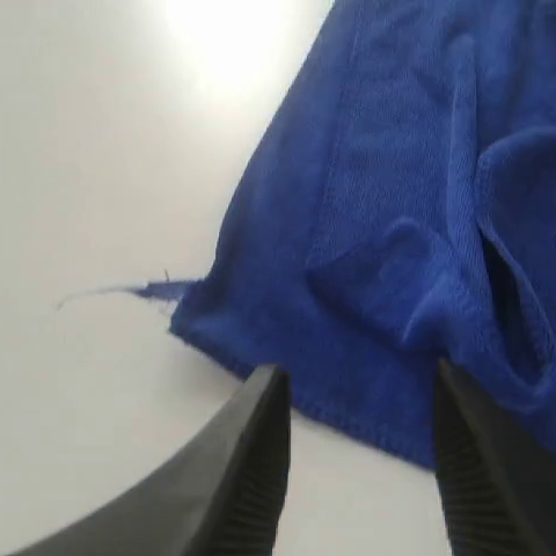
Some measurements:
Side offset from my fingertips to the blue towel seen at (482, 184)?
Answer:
To be in line with the blue towel seen at (482, 184), the fingertips should slide 6.2 cm to the right.
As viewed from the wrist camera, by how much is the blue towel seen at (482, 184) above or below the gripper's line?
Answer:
The up/down offset of the blue towel seen at (482, 184) from the tool axis, in the end effector's frame, is 0.5 cm up.
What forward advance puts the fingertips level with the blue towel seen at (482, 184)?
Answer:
Moving straight along its axis, the tool tip reaches the level of the blue towel seen at (482, 184) after 17.2 cm.
